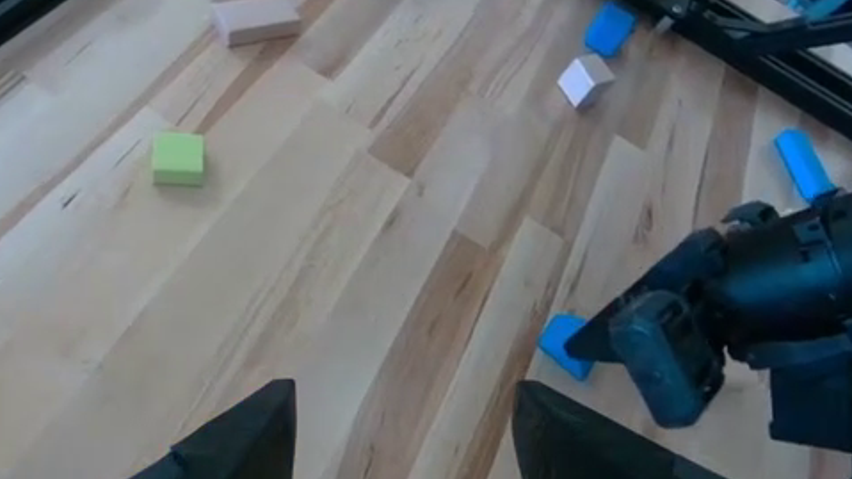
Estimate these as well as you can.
### Cutting away the image from the bottom up, is the light green block at 176,146 gone before the plain tan block at 260,18?
yes

### Discarding the one that sits higher in the picture, which of the light green block at 176,146 or the plain tan block at 260,18 is kept?
the light green block

